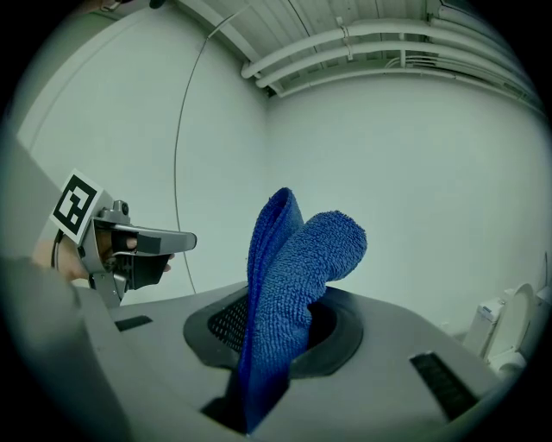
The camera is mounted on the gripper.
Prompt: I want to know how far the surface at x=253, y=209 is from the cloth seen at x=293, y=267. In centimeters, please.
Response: roughly 100.4 cm

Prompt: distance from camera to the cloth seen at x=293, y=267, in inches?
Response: Around 2.5 in.

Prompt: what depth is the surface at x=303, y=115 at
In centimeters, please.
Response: Estimated at 113.3 cm.

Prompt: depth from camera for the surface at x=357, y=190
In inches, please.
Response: 34.1 in from the camera.

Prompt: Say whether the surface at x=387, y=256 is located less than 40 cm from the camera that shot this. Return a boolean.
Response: false

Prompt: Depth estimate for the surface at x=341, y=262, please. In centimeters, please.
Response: Roughly 7.0 cm from the viewpoint.

